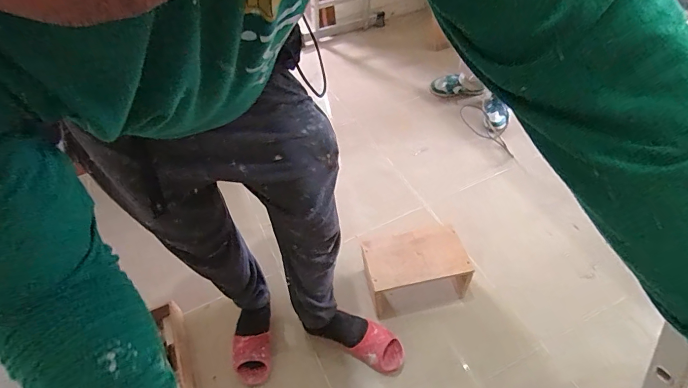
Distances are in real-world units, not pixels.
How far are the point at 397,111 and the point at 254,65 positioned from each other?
5.637 ft

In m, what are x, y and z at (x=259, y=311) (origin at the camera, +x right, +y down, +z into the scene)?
(-0.267, 0.373, 1.249)

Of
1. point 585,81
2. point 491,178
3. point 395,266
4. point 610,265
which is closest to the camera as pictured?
point 585,81

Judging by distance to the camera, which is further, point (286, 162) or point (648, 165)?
point (286, 162)

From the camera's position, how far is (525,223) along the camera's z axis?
150.4 centimetres

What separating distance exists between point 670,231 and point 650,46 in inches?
4.36

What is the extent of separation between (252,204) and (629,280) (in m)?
1.33

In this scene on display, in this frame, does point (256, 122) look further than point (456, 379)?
No

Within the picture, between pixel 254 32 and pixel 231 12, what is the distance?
0.136 feet

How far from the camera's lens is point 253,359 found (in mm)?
1157

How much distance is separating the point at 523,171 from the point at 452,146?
338 millimetres

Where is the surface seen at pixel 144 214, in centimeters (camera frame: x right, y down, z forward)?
(-36.9, 3.8, 72.7)

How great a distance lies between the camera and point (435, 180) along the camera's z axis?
172.5 cm

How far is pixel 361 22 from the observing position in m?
2.45

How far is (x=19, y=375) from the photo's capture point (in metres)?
0.29

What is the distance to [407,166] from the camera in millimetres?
1778

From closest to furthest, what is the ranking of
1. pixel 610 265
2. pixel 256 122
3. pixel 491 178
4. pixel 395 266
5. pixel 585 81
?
pixel 585 81
pixel 256 122
pixel 395 266
pixel 610 265
pixel 491 178

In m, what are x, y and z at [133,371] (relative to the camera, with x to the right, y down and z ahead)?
(-0.151, 0.128, 0.283)

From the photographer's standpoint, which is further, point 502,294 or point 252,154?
point 502,294

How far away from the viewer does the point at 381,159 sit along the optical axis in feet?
5.85

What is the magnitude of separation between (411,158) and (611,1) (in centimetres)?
162.2

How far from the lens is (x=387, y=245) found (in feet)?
4.01

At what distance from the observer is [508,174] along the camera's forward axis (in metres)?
1.65
